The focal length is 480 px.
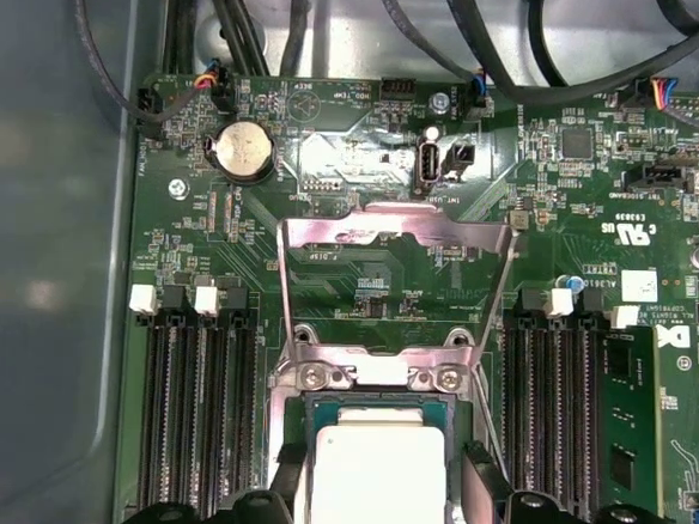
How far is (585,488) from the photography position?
159 millimetres

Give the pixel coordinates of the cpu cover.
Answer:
(396, 224)

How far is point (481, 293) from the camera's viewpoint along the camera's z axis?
0.555 feet

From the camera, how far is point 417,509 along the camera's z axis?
0.15m

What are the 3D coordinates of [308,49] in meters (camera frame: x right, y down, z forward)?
(-0.017, -0.087, 0.195)

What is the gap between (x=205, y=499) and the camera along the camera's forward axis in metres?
0.16

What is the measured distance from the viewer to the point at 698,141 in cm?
17.6

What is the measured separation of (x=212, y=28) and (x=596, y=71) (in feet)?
0.52

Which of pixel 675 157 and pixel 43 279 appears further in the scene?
pixel 675 157

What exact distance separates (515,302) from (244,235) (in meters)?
0.10

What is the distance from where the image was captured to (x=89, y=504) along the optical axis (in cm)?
15.0

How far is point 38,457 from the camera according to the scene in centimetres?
12.7

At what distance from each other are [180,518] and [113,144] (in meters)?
0.12

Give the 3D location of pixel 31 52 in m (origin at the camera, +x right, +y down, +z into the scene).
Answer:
(-0.080, -0.053, 0.121)

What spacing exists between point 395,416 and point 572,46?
164 mm

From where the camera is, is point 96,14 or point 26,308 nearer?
point 26,308

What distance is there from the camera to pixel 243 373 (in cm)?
16.4

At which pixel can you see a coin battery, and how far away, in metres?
(242, 152), 0.168 metres

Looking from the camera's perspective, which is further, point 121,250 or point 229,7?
point 229,7
